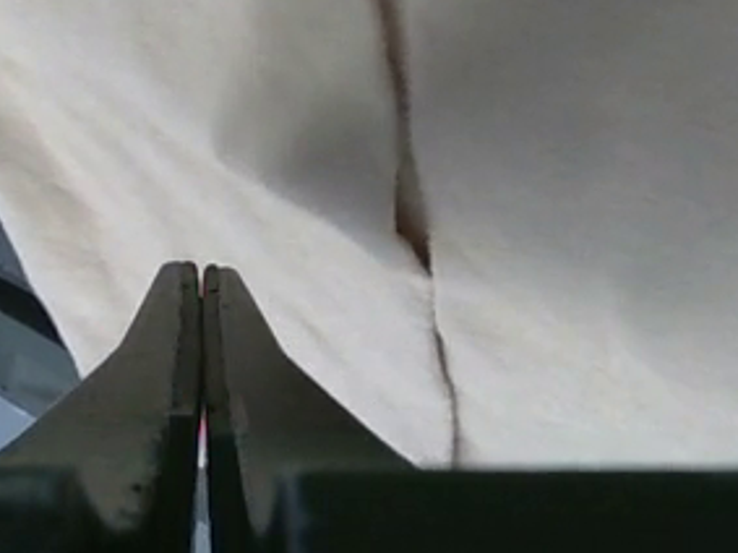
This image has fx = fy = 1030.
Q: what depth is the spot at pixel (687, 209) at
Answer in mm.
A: Roughly 114 mm.
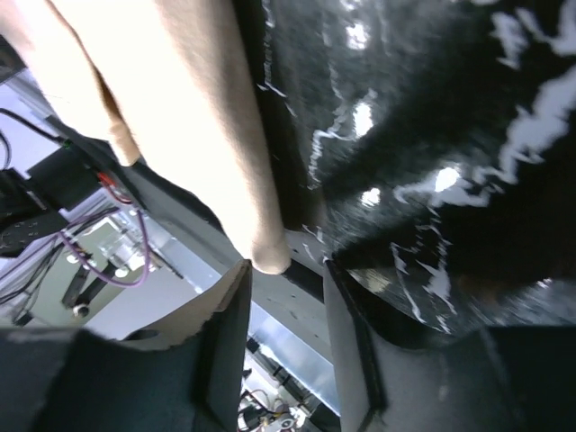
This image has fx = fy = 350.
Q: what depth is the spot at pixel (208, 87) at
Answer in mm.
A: Roughly 89 mm.
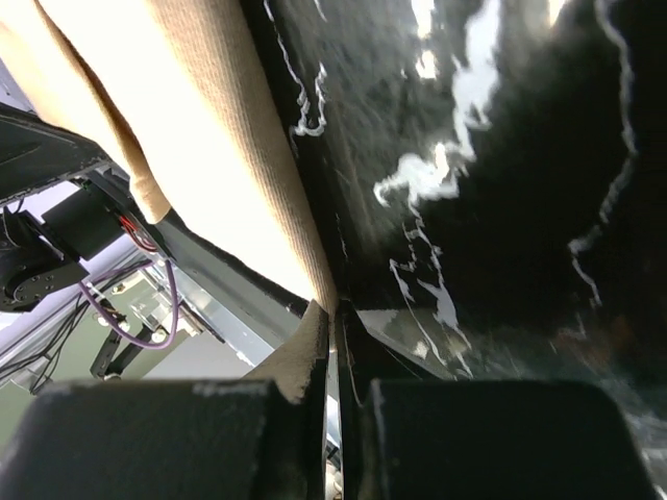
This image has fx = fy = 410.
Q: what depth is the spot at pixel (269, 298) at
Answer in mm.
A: Roughly 232 mm.
